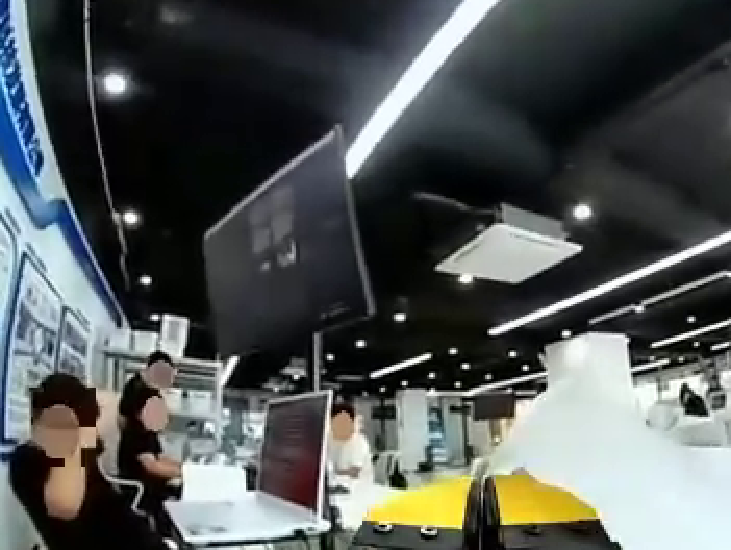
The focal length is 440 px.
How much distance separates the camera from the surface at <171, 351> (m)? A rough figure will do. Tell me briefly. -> Depth: 4.6 m.
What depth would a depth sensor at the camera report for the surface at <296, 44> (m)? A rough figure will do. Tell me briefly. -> 2.2 m.
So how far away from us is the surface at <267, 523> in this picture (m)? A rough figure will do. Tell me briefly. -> I'd say 0.7 m.
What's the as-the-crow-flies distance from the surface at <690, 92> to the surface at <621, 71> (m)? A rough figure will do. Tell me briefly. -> Straight line: 0.5 m.
